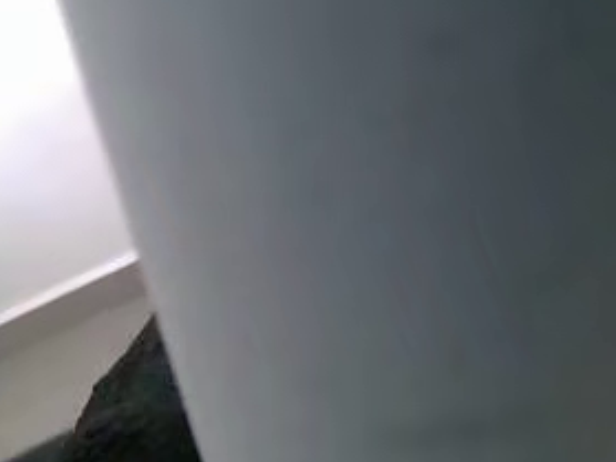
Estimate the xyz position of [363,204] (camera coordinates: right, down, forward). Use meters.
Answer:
(0.003, -0.002, 0.052)

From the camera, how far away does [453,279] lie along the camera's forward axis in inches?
2.06

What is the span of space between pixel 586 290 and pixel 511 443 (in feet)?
0.04

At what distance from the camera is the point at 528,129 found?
1.87 inches

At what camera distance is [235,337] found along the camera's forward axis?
6.2 cm

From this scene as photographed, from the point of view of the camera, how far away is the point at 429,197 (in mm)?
50

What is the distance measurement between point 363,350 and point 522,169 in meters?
0.02

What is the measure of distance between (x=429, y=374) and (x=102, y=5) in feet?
0.10

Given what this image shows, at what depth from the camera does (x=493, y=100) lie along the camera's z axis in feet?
0.15

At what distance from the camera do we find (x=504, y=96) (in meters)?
0.05

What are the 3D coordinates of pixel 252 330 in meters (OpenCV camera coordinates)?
(-0.004, 0.007, 0.061)

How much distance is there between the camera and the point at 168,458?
7.3 centimetres

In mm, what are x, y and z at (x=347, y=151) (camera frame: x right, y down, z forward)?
(2, -5, 51)

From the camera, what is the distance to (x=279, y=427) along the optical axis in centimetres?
6.5

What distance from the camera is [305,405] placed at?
6.2cm
